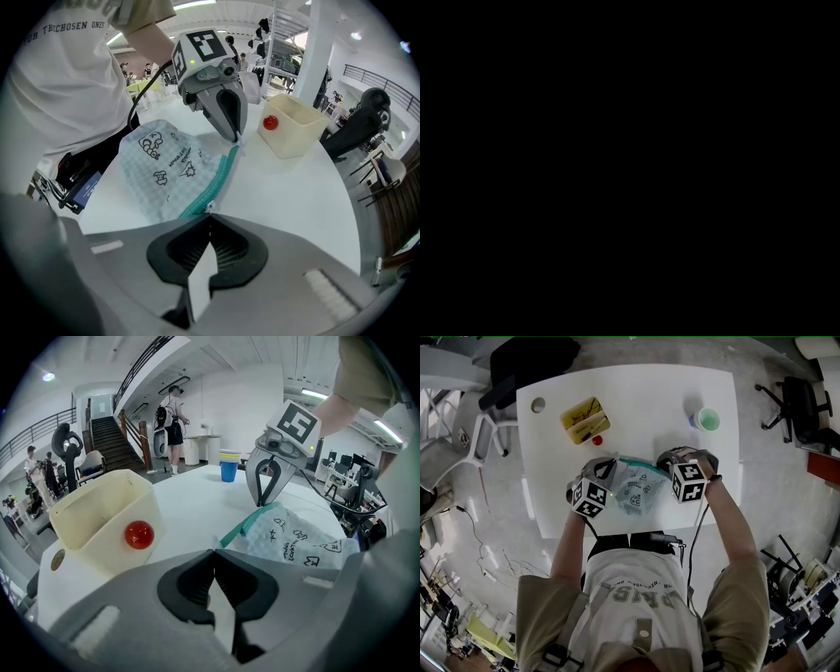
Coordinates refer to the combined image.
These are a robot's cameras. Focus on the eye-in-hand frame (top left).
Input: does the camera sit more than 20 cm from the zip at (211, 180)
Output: no
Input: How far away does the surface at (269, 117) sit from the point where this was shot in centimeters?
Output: Close to 17.0 cm.
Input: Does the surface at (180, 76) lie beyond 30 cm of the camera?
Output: no
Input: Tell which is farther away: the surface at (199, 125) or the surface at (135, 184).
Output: The surface at (199, 125) is further away.
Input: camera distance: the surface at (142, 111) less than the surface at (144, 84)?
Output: no
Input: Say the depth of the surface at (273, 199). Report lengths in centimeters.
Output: 13.6 cm from the camera.
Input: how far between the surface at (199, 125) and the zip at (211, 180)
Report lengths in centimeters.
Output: My estimate is 18.8 cm.
